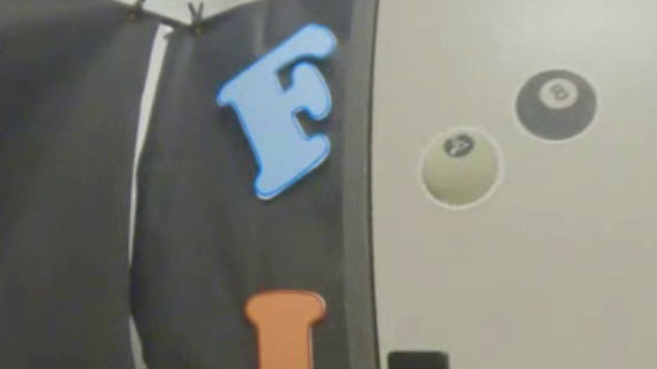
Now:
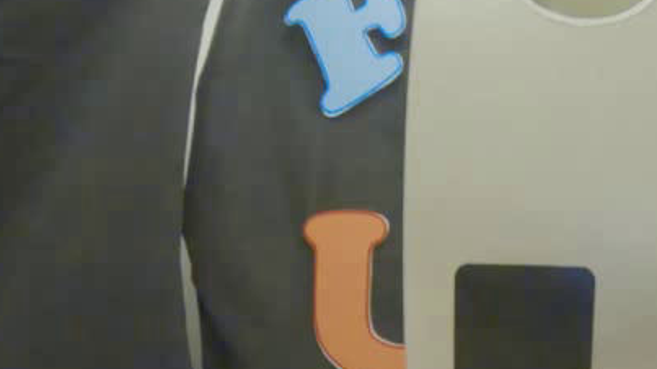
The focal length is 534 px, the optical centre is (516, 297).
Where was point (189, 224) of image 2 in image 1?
[137, 303]
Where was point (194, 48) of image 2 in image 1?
[133, 126]
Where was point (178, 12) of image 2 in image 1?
[117, 89]
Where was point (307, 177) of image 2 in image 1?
[245, 258]
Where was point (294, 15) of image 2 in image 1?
[226, 96]
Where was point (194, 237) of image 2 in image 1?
[142, 316]
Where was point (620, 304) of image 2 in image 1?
out of view
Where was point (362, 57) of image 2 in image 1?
[291, 140]
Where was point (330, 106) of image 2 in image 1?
[263, 189]
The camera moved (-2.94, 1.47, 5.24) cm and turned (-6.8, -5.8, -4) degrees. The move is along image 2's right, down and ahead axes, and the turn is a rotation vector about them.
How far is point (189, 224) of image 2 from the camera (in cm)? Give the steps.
In image 1: (137, 303)
Lens distortion: too large to triangulate
Estimated depth ≈ 86.9 cm
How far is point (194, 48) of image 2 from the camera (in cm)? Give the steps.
In image 1: (133, 126)
Lens distortion: too large to triangulate
Estimated depth ≈ 80.5 cm
